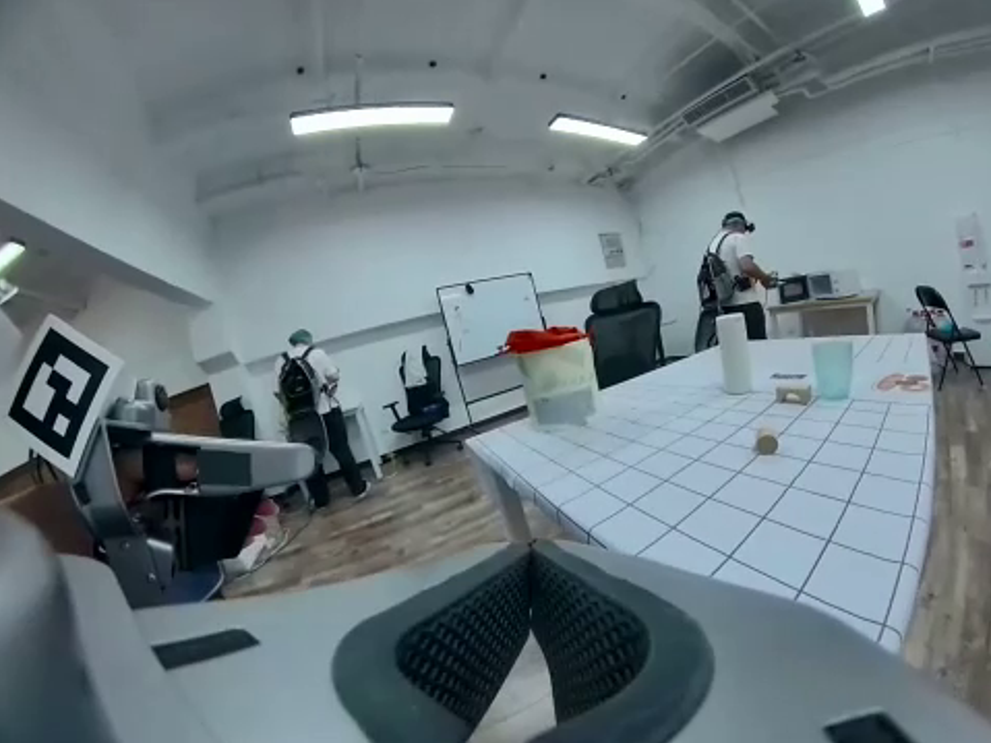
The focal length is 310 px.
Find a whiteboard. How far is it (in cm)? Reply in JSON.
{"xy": [483, 311], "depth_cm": 351.7}
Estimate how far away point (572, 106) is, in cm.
279.1
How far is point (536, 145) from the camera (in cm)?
335.6
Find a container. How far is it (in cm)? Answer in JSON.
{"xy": [555, 359], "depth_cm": 65.7}
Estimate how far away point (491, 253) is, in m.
3.71
